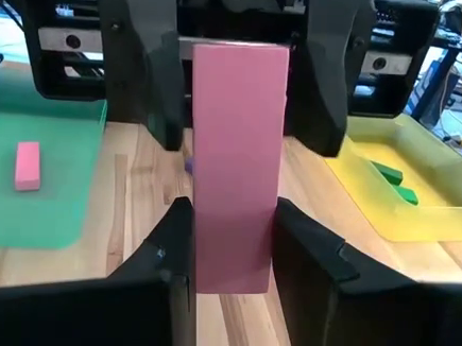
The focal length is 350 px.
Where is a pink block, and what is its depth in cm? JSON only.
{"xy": [240, 70], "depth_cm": 8.1}
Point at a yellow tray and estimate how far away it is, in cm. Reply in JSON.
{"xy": [461, 186], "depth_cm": 51.8}
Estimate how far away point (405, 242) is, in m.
0.438
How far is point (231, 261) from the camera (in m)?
0.096
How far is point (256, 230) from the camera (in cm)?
9.4
